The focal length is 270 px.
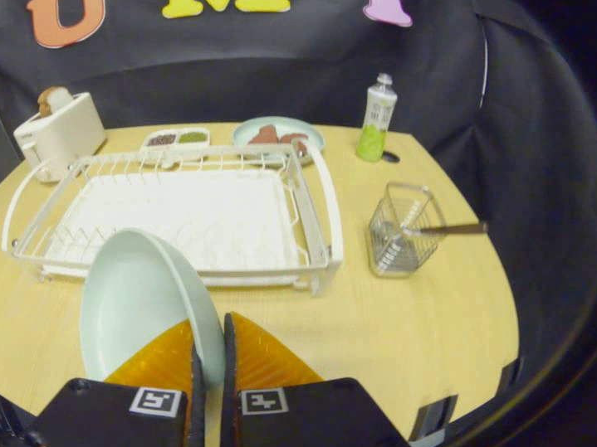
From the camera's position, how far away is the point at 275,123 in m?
0.65

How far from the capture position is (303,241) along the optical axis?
383 millimetres

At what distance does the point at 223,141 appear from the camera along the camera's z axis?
0.59m

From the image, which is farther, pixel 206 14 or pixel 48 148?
pixel 206 14

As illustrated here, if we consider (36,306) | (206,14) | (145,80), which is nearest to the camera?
(36,306)

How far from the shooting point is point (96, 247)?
0.31 metres

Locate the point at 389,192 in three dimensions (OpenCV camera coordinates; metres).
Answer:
(0.131, -0.046, 0.358)

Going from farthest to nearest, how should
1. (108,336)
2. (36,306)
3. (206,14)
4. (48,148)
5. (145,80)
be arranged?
1. (145,80)
2. (206,14)
3. (48,148)
4. (36,306)
5. (108,336)

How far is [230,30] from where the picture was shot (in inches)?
20.01

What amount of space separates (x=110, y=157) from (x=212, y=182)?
20.3 centimetres

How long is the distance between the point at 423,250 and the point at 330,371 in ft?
0.65

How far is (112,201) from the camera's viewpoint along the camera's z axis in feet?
1.24

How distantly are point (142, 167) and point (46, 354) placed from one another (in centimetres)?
43.3

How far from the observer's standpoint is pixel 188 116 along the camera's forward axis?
68.0cm

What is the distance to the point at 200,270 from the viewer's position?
239 mm

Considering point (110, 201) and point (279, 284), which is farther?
point (110, 201)

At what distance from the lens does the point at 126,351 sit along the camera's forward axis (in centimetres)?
15.9

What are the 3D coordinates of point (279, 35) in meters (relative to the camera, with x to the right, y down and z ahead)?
(0.000, -0.569, 0.543)

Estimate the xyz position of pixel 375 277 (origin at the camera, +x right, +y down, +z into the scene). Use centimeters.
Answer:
(11.3, 8.5, 36.0)

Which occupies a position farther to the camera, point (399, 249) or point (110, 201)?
point (110, 201)

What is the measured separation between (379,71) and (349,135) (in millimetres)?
275

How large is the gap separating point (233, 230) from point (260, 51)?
57.5 centimetres

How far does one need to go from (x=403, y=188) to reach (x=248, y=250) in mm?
237
